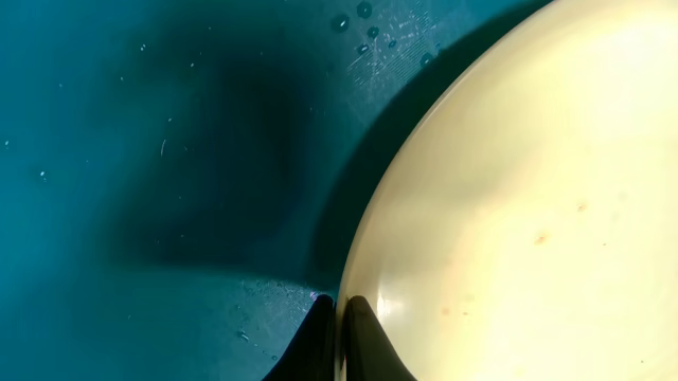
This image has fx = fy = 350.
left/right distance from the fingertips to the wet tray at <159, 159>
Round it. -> 5 centimetres left
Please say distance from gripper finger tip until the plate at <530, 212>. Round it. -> Approximately 7 centimetres
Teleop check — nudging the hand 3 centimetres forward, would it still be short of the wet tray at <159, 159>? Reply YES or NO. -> NO
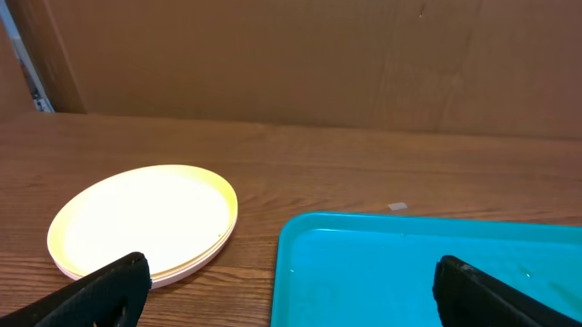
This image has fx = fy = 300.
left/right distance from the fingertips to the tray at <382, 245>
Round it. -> 10 centimetres right
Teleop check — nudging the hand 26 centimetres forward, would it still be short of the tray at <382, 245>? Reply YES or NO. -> NO
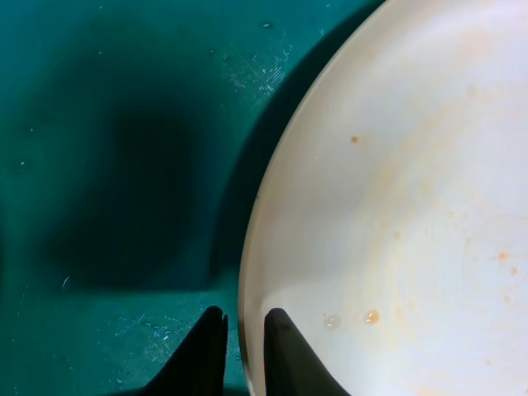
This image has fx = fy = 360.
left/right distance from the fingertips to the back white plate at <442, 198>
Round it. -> 6 centimetres right
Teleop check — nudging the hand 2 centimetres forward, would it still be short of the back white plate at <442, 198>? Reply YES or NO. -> YES
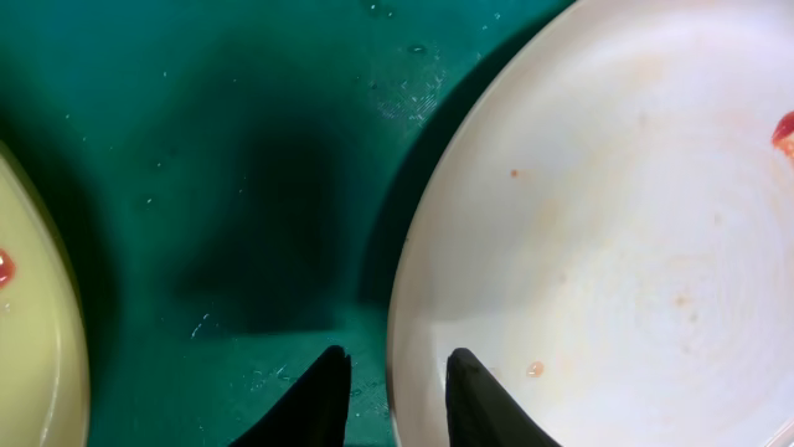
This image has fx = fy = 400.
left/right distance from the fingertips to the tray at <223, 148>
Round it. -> 4 centimetres left
